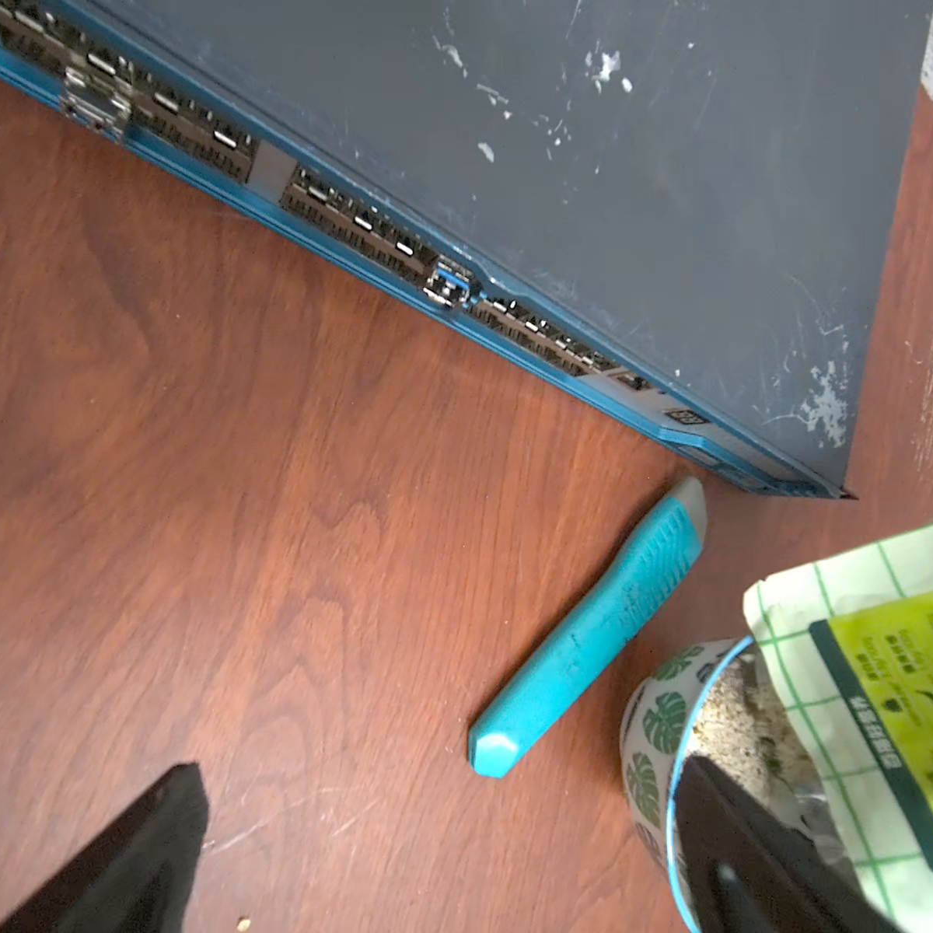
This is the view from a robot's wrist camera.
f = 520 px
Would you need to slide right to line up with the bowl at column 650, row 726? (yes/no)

Yes.

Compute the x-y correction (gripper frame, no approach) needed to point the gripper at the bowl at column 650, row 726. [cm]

To center the bowl at column 650, row 726 on the tool axis, the gripper moves 8.3 centimeters right and 9.0 centimeters down.

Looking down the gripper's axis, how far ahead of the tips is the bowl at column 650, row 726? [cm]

The remaining forward travel before the fingers are even with the bowl at column 650, row 726 is 8.4 centimeters.

